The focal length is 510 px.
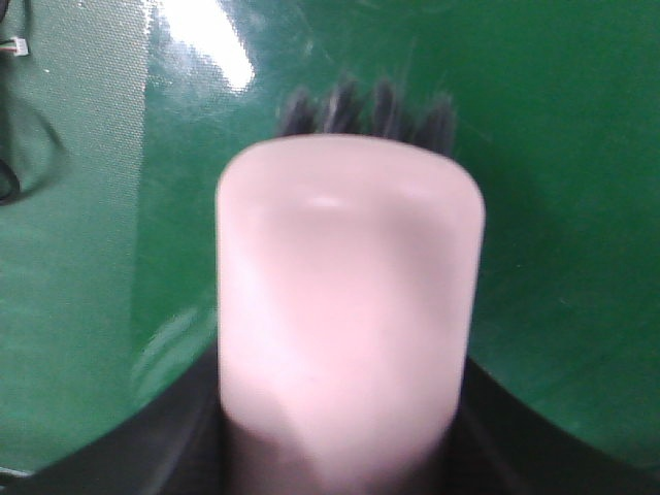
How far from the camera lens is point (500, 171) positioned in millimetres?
202

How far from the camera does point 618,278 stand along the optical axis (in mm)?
213

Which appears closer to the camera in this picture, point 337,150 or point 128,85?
point 337,150

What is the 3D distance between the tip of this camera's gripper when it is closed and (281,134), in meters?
0.107

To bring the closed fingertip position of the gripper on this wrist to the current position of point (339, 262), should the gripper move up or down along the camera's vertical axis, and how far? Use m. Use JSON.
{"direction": "up", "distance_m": 0.025}

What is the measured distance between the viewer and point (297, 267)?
82mm

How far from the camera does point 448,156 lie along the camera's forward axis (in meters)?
0.202

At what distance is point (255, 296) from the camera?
84 millimetres

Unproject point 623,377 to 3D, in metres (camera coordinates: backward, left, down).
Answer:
(-0.228, -0.130, 0.065)

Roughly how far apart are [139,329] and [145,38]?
128mm

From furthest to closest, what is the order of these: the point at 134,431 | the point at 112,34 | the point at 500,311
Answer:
1. the point at 500,311
2. the point at 112,34
3. the point at 134,431

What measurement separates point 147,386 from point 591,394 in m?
0.206

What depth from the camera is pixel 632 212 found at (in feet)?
0.669

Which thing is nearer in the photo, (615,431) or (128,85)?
(128,85)

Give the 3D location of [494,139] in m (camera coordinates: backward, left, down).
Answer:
(-0.199, -0.064, -0.036)

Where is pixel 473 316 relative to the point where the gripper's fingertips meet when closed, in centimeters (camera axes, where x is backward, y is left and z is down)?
(-10.3, -6.3, 0.7)

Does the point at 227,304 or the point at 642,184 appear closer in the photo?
the point at 227,304

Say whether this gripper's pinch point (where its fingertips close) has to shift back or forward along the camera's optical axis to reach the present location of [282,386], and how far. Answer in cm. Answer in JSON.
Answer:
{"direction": "back", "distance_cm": 3.6}

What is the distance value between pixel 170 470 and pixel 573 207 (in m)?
0.182

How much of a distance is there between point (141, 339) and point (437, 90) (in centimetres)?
17.2

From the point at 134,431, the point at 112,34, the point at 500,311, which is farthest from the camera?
the point at 500,311

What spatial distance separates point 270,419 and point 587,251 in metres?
0.171

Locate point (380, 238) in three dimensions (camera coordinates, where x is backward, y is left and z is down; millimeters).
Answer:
(-81, -8, 1)

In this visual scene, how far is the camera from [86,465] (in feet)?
0.228

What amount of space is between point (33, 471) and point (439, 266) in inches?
11.28

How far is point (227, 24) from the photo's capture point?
0.636 feet

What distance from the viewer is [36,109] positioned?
0.210 metres
